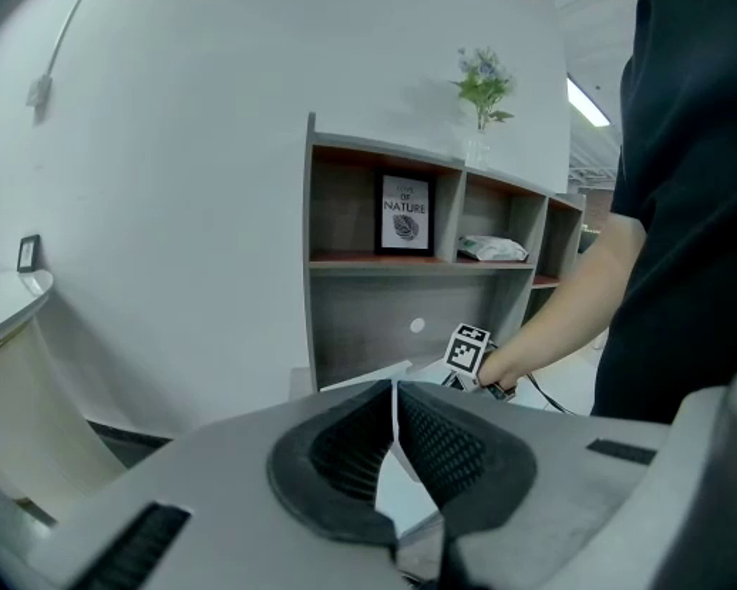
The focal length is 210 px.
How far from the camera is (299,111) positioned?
0.371 metres

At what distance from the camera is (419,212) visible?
492 millimetres

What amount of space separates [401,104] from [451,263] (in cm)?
41.4

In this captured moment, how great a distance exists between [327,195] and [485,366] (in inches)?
18.78

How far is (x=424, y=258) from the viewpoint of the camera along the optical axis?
49.0 cm

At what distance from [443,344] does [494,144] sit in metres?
0.673

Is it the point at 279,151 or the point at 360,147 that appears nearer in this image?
the point at 360,147

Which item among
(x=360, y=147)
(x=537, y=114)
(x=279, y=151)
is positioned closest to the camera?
(x=360, y=147)

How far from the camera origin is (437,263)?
443 mm

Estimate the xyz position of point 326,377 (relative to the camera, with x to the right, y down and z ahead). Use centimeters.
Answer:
(-12.8, 24.8, 63.2)

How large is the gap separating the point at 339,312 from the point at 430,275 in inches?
10.84

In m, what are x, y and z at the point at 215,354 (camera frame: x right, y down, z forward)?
(-0.419, 0.167, 0.529)

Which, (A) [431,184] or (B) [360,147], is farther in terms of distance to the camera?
(A) [431,184]

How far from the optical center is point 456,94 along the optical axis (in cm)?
41.1

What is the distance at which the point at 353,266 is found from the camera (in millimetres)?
403

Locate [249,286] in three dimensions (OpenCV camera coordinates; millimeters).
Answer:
(-284, -17, 488)

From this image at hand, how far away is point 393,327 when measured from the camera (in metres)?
0.628

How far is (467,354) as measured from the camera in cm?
35.5

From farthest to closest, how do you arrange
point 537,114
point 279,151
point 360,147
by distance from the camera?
point 537,114 → point 279,151 → point 360,147

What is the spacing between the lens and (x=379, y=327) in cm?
61.7

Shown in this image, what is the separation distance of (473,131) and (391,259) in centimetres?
45.5

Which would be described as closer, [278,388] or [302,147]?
[302,147]

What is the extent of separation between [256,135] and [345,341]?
0.555 metres
